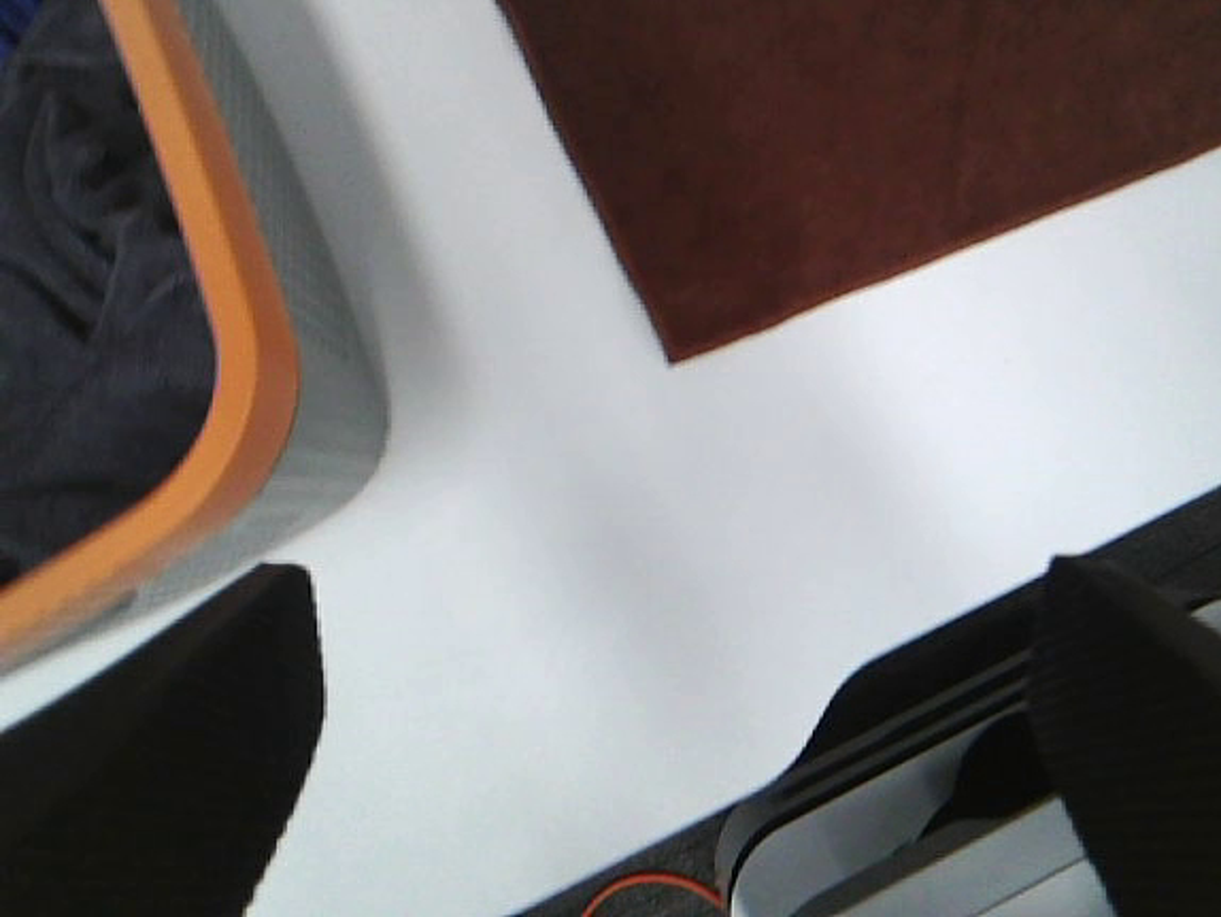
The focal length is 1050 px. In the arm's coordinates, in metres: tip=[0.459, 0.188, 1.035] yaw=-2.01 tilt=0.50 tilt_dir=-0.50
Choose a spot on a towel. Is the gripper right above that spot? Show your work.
Towel: pixel (894, 88)
Spot straight below the gripper: (633, 542)
Offset right in the picture ≈ 0.111 m
Offset up in the picture ≈ 0.196 m
Picture right, in the arm's axes = (cos(yaw), sin(yaw)) = (cos(-2.01), sin(-2.01)) = (-0.425, -0.905)
Picture up, in the arm's axes = (-sin(yaw), cos(yaw)) = (0.905, -0.425)
Move = offset right × picture right + offset up × picture up = 0.111 × (-0.425, -0.905) + 0.196 × (0.905, -0.425) = (0.130, -0.184) m
New position = tip + move = (0.459, 0.188) + (0.130, -0.184) = (0.589, 0.004) m
Distance to move = √(0.130² + (-0.184)²) = 0.225 m
Lined up (within 0.02 m)? 0.225 ≥ 0.02, so no
